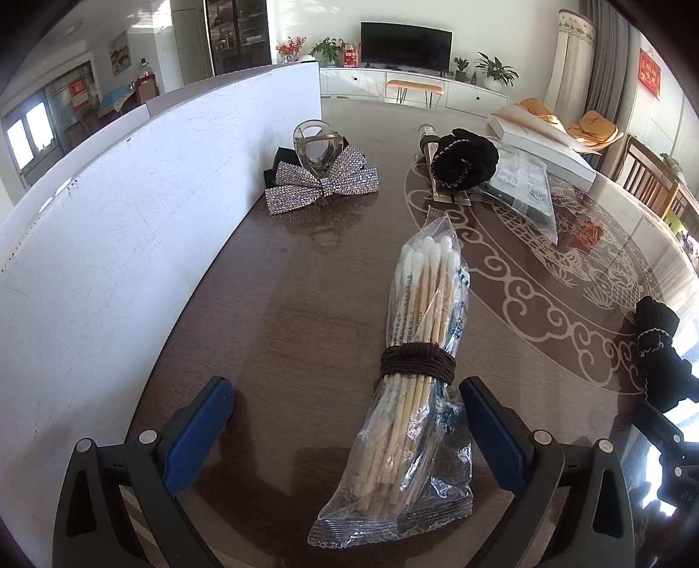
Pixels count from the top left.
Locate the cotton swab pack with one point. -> (415, 372)
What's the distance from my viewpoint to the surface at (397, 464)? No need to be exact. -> About 74 mm.
